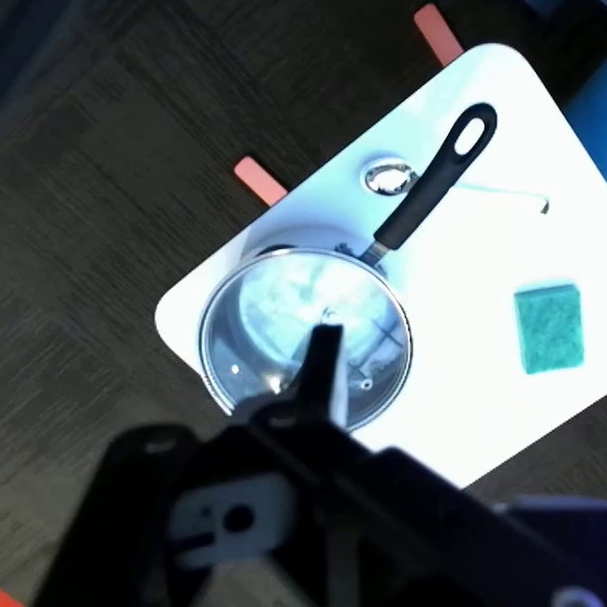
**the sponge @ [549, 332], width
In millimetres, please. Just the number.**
61

